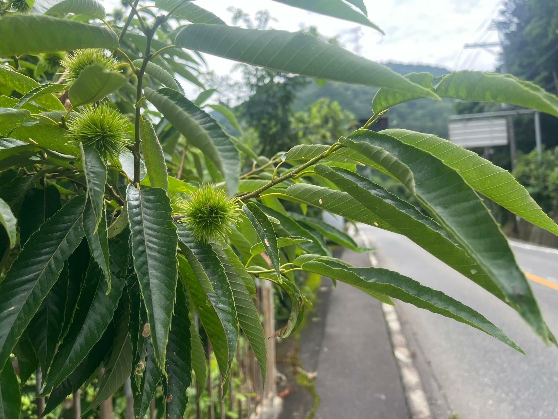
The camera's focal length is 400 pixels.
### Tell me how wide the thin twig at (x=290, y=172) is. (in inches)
It's about 0.2 inches across.

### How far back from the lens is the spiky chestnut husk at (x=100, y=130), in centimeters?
Roughly 28.5 centimeters from the viewpoint.

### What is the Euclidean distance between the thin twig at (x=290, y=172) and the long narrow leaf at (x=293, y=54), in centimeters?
About 11.7 centimeters.

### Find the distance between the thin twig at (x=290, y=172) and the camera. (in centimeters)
32.5 centimeters or so.

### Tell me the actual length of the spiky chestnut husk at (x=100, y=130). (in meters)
0.047 meters end to end.

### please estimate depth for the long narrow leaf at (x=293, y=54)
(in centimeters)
22.2 centimeters from the camera.

